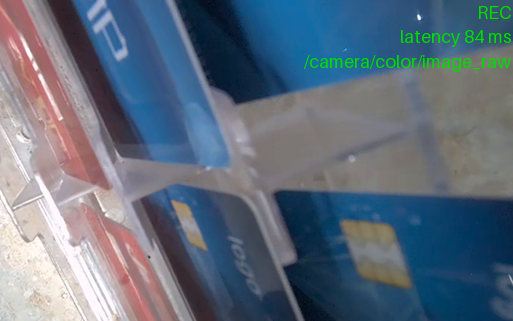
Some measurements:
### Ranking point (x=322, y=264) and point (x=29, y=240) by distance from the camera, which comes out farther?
point (x=29, y=240)

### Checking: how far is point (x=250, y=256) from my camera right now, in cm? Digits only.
7.2

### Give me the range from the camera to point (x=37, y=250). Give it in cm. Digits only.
15.2

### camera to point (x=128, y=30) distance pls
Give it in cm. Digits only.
6.4

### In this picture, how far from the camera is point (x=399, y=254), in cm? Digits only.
7.1

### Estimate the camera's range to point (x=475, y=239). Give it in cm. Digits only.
6.3

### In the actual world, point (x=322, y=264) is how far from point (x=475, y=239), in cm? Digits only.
2.7

